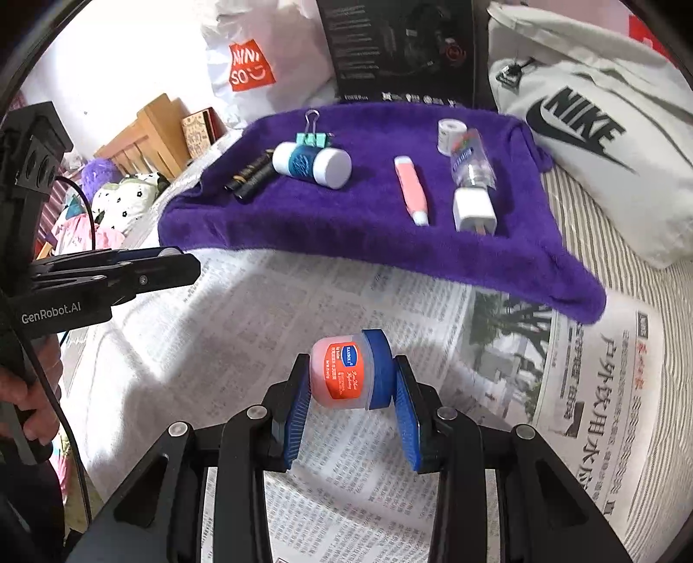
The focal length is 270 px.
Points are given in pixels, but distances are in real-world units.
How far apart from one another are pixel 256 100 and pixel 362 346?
1.361ft

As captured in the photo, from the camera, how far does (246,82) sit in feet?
0.921

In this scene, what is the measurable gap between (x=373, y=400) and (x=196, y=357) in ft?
0.453

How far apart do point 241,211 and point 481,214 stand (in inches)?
6.96

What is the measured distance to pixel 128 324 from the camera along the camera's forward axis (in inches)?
7.82

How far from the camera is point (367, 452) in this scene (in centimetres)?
12.3

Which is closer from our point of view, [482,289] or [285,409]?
[285,409]

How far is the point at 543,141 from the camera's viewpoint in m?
0.200

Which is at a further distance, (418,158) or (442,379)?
(418,158)

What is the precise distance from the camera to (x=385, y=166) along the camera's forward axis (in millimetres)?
235

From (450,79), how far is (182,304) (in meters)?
0.408

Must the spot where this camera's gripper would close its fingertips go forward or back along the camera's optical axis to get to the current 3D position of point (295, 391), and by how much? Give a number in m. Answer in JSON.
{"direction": "back", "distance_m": 0.039}

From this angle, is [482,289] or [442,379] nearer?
[442,379]

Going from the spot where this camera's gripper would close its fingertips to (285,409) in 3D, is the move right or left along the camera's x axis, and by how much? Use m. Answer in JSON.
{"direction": "left", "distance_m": 0.023}

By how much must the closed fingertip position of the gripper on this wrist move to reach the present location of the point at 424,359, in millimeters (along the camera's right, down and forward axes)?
(40, 0, 16)

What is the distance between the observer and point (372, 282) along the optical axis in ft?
0.581

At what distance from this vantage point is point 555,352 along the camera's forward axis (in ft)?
0.415

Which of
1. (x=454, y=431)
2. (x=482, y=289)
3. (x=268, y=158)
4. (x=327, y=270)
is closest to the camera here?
(x=454, y=431)

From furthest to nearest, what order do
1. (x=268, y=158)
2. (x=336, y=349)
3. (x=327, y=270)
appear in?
1. (x=268, y=158)
2. (x=327, y=270)
3. (x=336, y=349)

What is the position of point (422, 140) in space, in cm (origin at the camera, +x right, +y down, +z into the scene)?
(7.7, -16.9, 25.1)

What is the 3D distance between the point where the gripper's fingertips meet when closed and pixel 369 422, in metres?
0.033

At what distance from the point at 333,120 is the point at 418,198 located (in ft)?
0.613

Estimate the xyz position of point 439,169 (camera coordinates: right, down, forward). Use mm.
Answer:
(82, -117, 221)

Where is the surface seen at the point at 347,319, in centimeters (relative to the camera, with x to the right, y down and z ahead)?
(-0.3, 1.5, 16.7)

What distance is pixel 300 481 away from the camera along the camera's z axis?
0.117m

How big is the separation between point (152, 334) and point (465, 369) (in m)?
0.247

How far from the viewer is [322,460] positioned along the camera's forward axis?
123 mm
